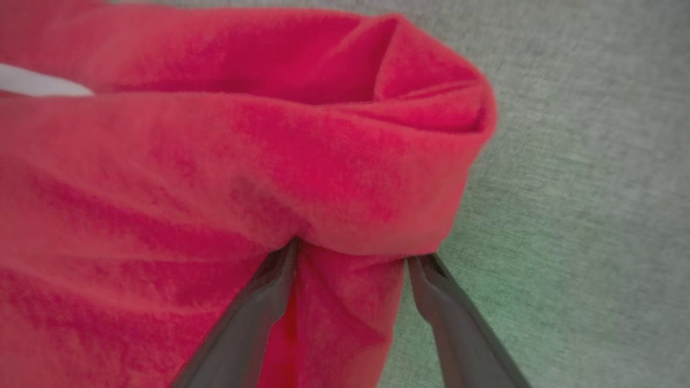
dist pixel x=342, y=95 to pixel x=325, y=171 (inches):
1
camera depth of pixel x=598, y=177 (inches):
3
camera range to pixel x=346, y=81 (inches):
3
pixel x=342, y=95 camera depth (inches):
3
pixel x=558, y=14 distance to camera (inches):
3
